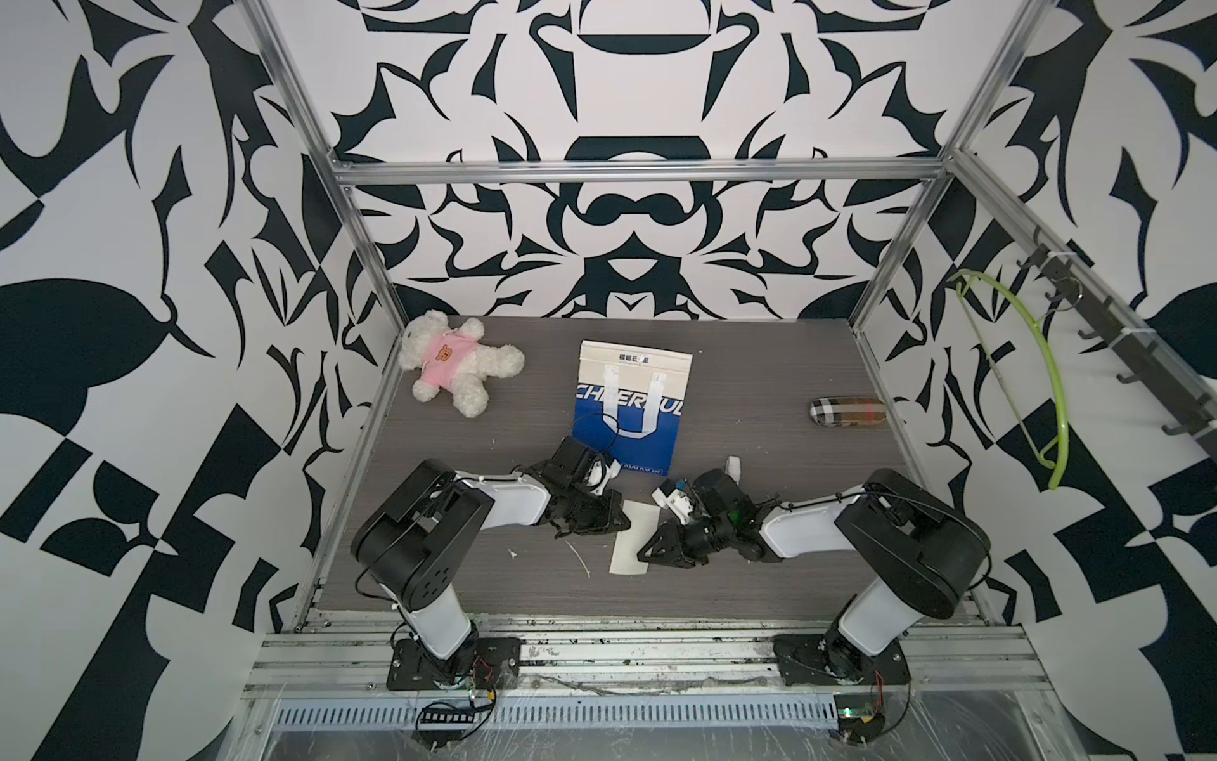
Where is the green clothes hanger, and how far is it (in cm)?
(1043, 455), 71.2 cm
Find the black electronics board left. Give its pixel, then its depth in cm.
(435, 715), 73.6 cm
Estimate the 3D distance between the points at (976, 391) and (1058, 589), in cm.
32.9
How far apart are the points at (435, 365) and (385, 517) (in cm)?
60.5
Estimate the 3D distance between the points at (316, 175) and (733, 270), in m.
0.90
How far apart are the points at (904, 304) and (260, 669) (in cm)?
141.5
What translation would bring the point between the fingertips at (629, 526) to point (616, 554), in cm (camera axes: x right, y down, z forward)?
-2.5, 4.0, -3.1
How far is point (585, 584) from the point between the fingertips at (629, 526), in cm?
12.7
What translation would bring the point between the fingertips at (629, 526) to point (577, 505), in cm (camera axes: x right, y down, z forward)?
-9.1, -6.8, -10.1
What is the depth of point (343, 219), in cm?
100.4
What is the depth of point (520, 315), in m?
1.24
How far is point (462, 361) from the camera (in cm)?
103.9
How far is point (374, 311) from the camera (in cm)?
114.3
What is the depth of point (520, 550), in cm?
87.2
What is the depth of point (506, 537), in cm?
88.8
